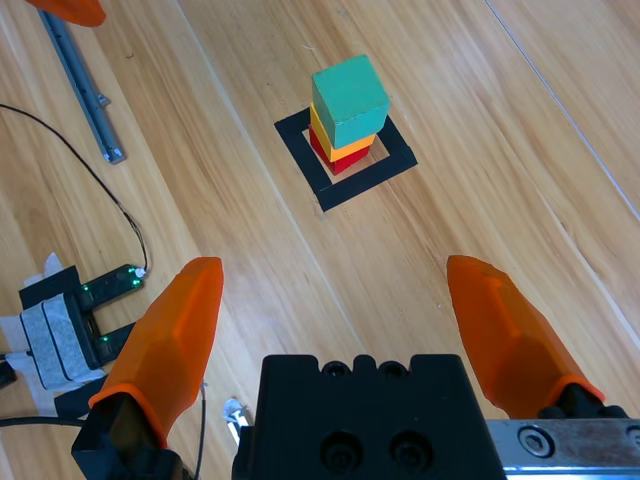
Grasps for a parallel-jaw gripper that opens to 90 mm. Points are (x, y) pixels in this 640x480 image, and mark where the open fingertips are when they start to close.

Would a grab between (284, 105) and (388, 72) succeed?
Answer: Yes

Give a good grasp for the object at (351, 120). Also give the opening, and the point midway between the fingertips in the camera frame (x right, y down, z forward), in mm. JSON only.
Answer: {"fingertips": [[304, 105], [393, 114]], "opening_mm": 66, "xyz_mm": [21, -102, 288]}

